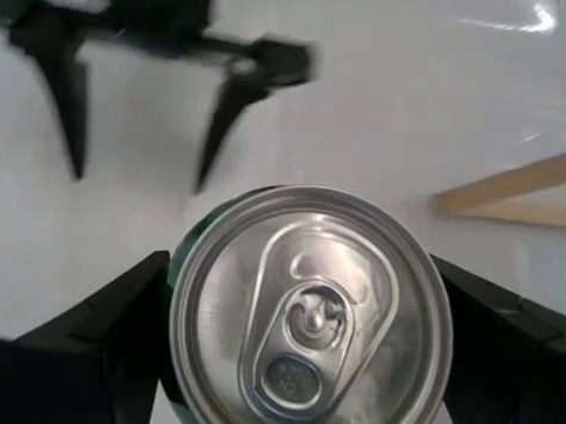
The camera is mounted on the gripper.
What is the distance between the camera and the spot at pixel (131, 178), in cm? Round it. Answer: Maybe 28 centimeters.
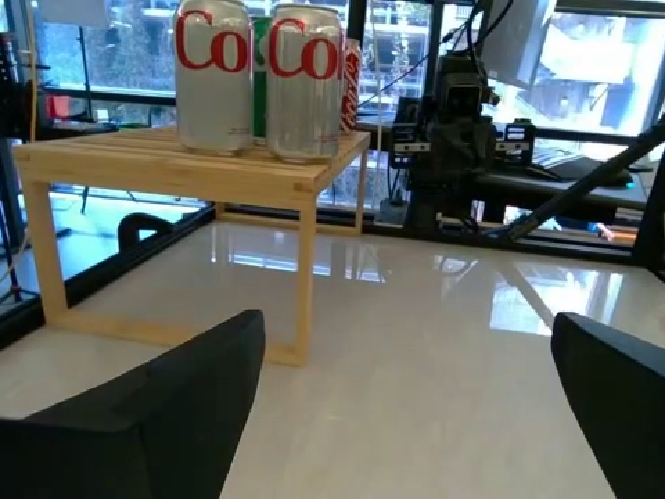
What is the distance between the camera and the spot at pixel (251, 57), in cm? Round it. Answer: Maybe 39 centimeters.
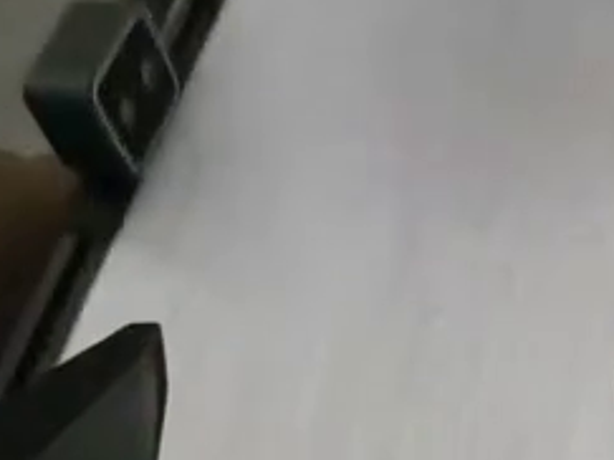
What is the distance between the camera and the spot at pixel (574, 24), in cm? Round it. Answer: Maybe 31 centimeters.
